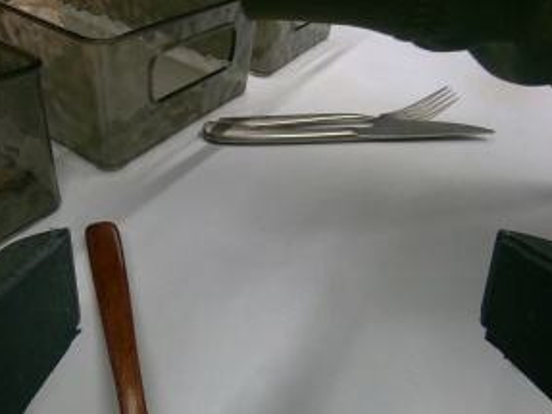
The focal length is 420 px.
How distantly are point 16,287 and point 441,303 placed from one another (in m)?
0.198

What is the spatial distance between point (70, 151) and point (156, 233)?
0.087 metres

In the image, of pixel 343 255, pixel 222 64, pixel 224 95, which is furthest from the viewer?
pixel 222 64

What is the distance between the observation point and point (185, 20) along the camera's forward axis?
229 millimetres

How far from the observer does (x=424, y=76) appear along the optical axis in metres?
0.429

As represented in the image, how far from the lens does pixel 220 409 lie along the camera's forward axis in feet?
0.504

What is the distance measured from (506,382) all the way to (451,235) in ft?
0.293

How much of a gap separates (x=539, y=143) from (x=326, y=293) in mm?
268

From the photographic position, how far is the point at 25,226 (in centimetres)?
19.5

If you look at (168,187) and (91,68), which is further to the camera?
(168,187)

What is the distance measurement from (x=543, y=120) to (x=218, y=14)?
31.3 cm

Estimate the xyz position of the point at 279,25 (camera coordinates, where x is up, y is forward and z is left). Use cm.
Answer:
(14.7, 34.3, -0.2)

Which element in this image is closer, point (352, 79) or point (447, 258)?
point (447, 258)

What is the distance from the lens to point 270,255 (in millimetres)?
216

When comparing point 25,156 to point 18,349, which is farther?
point 25,156

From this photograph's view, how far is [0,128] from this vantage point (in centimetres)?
16.1

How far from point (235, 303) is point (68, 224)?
0.095 m

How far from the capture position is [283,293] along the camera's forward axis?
200 mm

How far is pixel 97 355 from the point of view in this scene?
0.158 meters

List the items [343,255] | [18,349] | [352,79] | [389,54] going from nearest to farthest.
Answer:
[18,349]
[343,255]
[352,79]
[389,54]

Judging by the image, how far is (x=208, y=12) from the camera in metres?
0.245

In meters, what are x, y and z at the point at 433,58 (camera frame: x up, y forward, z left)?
(0.161, 0.470, -0.170)

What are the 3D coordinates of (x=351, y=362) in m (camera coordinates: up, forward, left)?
(-0.067, 0.180, -0.032)
